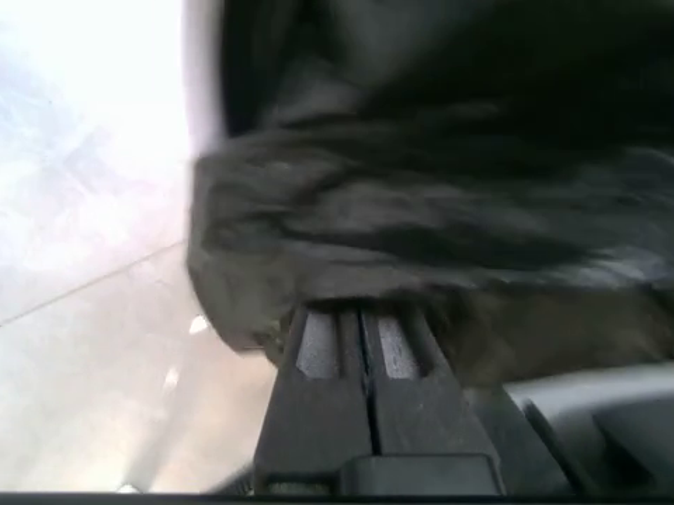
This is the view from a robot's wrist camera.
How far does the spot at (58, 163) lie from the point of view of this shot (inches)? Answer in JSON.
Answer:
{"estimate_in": 13.8}
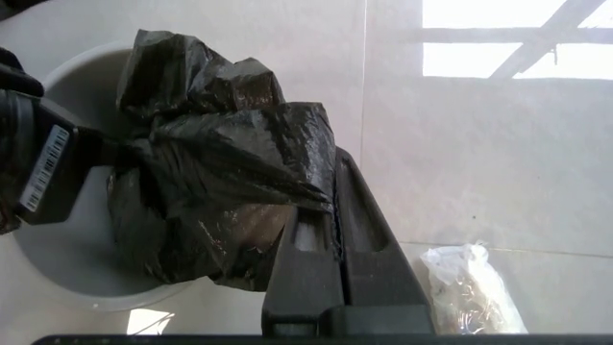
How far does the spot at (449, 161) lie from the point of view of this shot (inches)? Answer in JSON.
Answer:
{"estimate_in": 19.4}
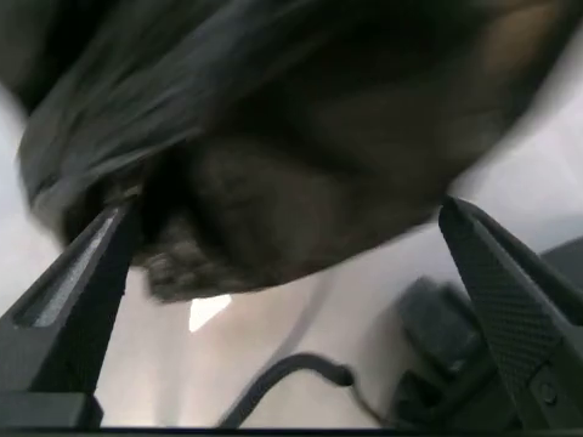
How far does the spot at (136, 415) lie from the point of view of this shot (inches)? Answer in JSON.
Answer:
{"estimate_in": 21.2}
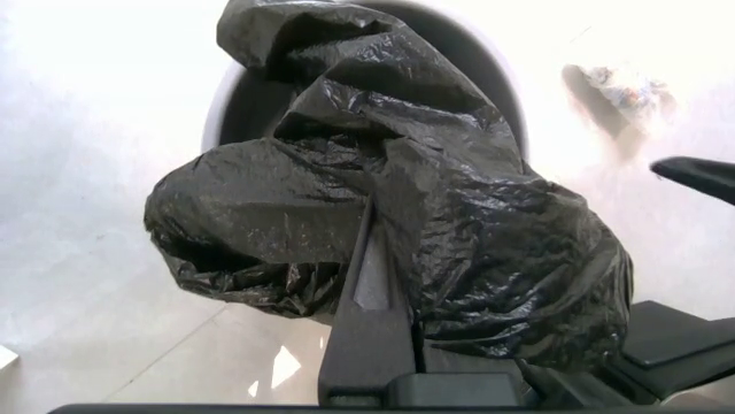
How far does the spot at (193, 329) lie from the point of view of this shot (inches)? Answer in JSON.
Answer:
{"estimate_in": 19.5}
